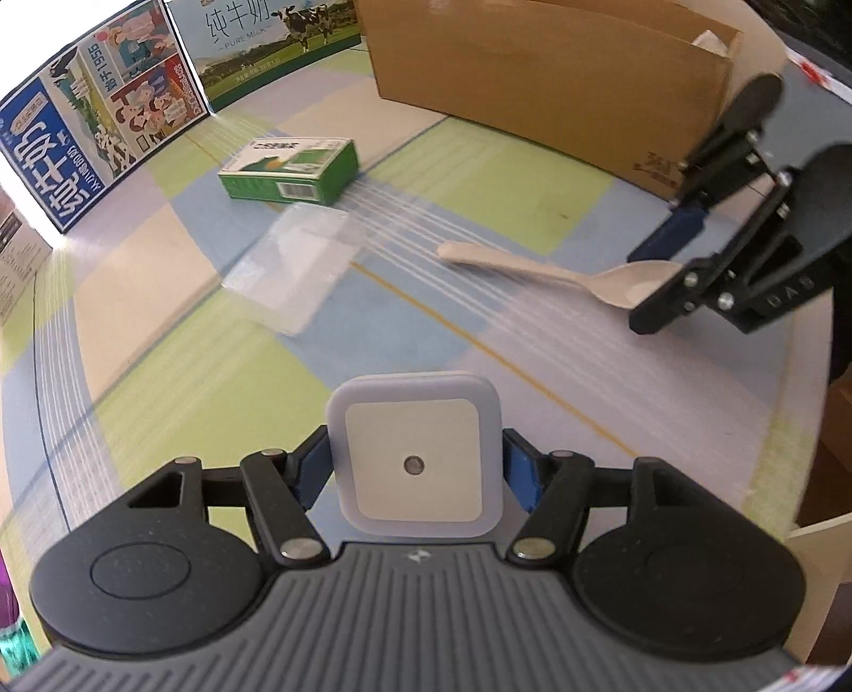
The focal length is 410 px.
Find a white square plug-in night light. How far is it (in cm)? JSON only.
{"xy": [418, 441], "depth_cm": 12.2}
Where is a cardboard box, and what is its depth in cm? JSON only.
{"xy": [607, 82], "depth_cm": 21.4}
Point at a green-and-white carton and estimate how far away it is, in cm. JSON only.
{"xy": [276, 169], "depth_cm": 27.9}
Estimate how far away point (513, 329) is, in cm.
21.9
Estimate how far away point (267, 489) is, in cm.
8.1
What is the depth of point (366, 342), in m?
0.226
